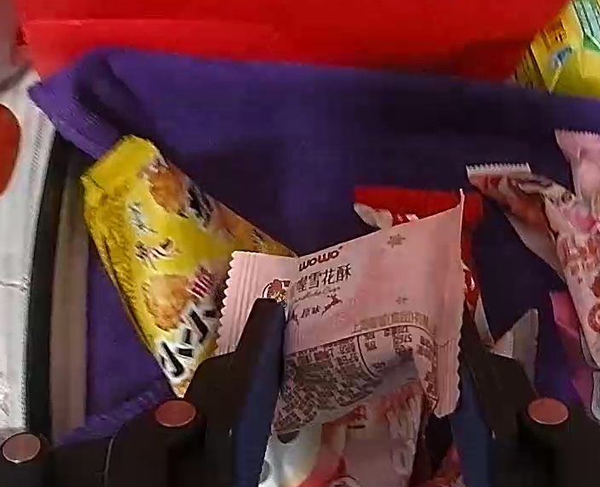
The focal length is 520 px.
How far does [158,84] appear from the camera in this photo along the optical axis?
0.633 ft

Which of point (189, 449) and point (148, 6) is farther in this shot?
point (148, 6)

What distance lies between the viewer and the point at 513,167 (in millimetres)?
235

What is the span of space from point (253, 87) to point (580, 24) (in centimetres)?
18.0

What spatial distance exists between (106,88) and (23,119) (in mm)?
63

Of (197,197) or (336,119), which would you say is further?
(336,119)

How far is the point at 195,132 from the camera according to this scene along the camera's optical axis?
20.7 centimetres

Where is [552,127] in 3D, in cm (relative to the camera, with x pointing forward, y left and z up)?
(23.5, -12.5, 5.6)

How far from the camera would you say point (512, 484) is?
0.066 meters

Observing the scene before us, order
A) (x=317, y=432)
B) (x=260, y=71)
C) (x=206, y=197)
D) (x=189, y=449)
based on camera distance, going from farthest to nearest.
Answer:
(x=260, y=71)
(x=206, y=197)
(x=317, y=432)
(x=189, y=449)

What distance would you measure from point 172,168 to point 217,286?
3.9cm

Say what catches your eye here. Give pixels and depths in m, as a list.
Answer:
- pink snack packet (359, 314): 0.112 m
- purple cloth (368, 118): 0.216 m

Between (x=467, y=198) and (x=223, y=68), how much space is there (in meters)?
0.120

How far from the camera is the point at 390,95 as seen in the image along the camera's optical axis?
21.1 cm

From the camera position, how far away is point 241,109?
0.205 meters

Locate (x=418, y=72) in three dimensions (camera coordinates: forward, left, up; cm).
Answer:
(21.5, -5.1, 7.4)

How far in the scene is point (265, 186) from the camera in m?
0.212

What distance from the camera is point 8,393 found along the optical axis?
0.168 m
